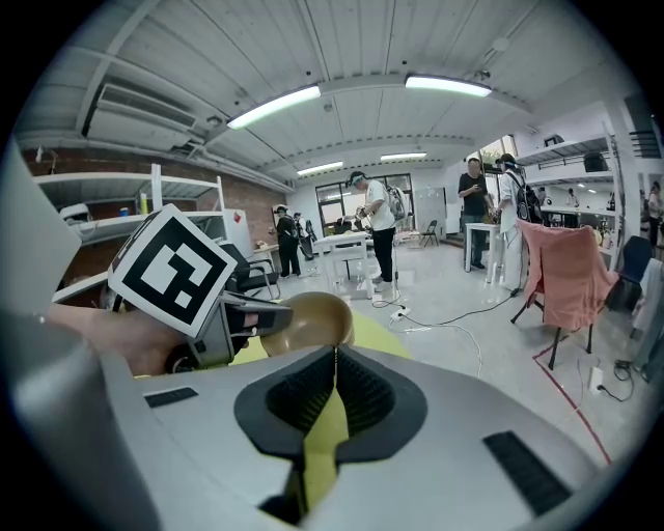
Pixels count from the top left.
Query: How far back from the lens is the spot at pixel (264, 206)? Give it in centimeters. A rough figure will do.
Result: 421 cm
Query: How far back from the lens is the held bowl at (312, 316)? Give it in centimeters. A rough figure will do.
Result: 23 cm
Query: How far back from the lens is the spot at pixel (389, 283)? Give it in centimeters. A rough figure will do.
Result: 220 cm
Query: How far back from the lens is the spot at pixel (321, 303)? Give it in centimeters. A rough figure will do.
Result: 23 cm
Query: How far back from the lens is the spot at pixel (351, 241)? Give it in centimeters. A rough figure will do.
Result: 180 cm
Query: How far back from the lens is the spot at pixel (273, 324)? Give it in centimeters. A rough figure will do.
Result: 17 cm
